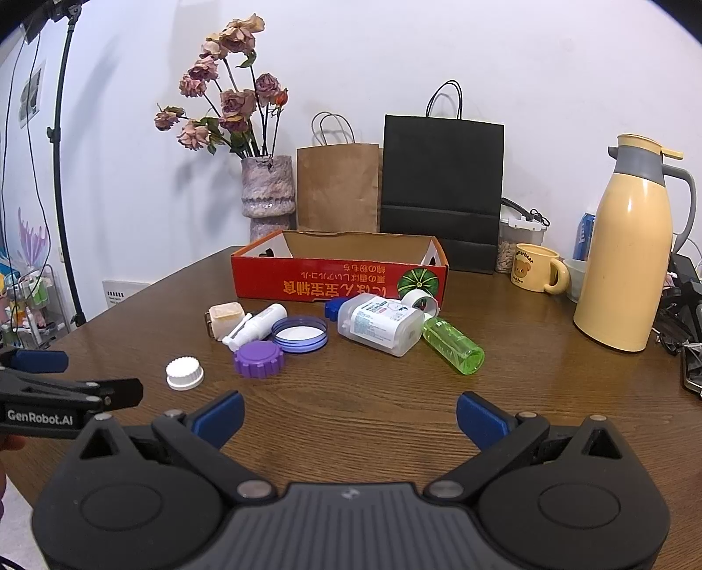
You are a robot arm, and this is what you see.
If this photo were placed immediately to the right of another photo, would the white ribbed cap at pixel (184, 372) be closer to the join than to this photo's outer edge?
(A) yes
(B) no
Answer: (A) yes
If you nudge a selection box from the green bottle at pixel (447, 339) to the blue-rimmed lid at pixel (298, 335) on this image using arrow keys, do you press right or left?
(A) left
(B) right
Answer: (A) left
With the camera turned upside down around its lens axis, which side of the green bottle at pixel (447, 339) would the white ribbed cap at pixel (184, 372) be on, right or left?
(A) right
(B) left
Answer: (A) right
